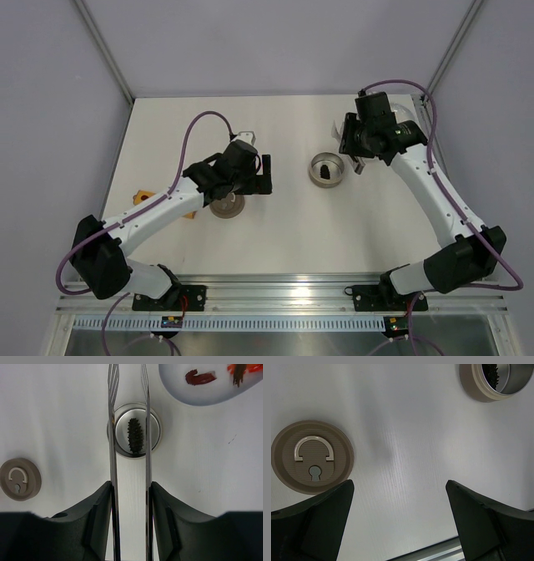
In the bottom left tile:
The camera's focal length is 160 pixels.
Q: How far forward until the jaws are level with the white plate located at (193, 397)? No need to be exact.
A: The along-axis distance from the fingertips to the white plate located at (193, 397) works out to 23 centimeters.
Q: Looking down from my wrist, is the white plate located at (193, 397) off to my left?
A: No
